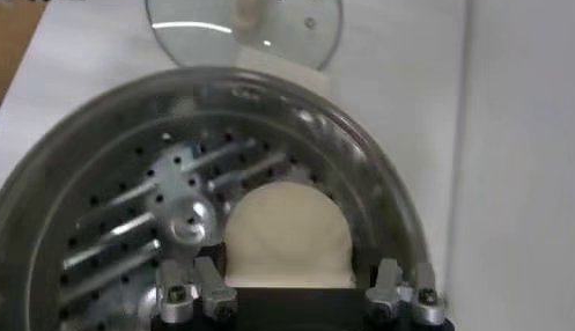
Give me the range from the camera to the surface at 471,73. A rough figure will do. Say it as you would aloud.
fifty-eight centimetres
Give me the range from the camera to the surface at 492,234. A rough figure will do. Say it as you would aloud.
forty-six centimetres
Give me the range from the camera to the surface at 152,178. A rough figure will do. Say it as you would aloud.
thirty-two centimetres
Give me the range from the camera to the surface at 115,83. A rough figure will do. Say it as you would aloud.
forty-eight centimetres
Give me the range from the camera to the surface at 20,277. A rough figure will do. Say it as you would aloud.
twenty-six centimetres
